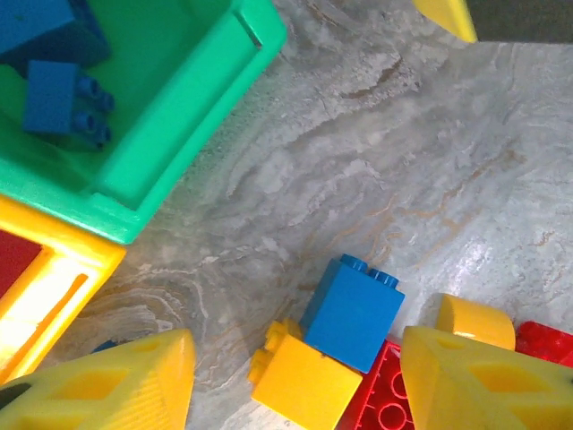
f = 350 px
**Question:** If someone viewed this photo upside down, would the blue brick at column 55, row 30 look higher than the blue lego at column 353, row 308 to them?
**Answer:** No.

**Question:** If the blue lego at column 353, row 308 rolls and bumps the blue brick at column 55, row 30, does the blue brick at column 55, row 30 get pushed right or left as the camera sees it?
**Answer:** Left.

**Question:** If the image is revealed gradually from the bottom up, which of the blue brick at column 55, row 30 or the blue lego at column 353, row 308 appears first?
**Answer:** The blue lego.

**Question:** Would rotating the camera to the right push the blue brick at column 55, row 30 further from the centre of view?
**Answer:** Yes.

